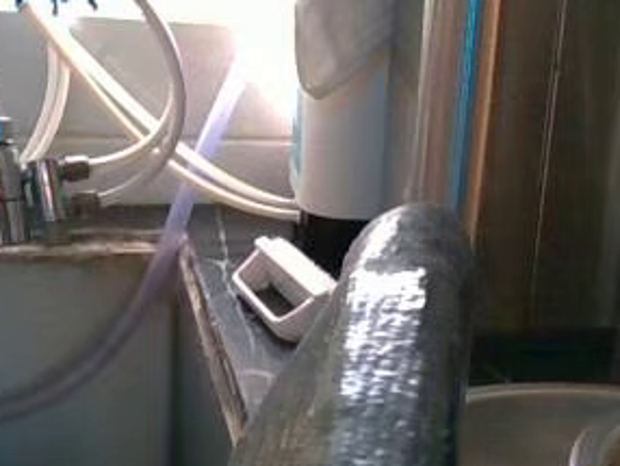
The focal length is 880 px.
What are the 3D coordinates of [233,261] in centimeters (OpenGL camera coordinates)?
(-4.0, -1.4, -47.7)

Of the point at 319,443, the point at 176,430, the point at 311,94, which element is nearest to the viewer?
the point at 319,443

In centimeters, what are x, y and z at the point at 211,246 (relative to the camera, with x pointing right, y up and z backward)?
(-5.4, -0.6, -49.7)

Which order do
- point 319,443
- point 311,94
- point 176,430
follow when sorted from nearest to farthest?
point 319,443, point 311,94, point 176,430

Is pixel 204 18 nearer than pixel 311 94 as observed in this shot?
No

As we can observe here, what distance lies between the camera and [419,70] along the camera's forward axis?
38.9 cm

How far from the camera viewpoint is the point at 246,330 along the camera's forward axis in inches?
15.39

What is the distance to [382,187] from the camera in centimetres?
45.2

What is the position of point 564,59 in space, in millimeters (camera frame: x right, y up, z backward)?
(110, 76, -360)

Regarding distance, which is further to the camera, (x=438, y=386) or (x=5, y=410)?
(x=5, y=410)

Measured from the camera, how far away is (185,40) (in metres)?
0.554

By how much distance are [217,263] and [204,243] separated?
32mm

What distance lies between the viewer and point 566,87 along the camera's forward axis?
363mm

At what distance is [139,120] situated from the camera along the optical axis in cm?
49.1

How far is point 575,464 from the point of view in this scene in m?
0.207

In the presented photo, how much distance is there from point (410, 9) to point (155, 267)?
0.217 meters

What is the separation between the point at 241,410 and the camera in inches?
12.75

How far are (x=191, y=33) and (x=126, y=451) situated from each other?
0.263m

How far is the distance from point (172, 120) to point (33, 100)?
0.574ft

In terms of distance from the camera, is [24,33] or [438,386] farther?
[24,33]

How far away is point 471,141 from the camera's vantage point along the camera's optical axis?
36.8 centimetres

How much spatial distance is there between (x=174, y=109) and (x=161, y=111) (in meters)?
0.149

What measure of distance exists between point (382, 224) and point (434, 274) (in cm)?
1.4
